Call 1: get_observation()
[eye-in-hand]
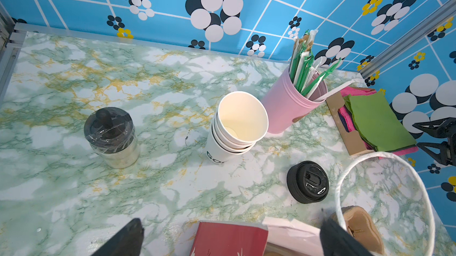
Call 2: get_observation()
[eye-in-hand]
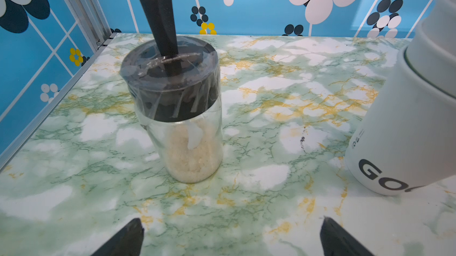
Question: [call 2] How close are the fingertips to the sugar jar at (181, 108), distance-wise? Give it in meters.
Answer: Around 0.068 m, I'd say.

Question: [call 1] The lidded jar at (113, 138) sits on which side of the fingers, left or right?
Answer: Easy: left.

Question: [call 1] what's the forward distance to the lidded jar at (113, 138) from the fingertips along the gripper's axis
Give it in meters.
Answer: It's 0.165 m.

